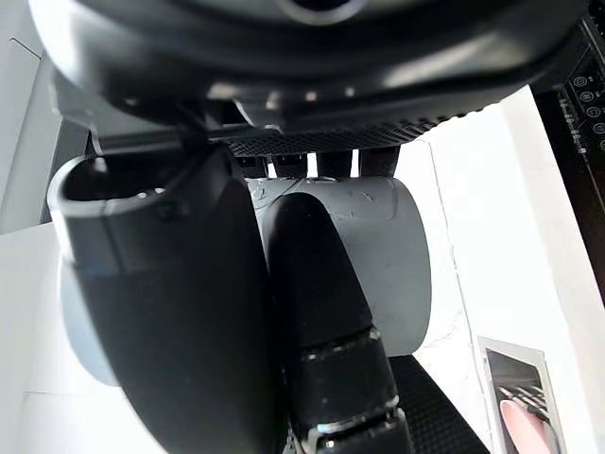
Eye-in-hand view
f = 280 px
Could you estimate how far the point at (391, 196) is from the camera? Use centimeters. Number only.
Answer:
10.2
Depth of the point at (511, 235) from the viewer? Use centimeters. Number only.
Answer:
40.1
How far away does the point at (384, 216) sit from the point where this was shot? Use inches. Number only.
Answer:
3.8
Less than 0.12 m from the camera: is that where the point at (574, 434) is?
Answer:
no
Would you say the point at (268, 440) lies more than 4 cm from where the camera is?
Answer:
yes
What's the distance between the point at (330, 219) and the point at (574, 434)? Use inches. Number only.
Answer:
16.3
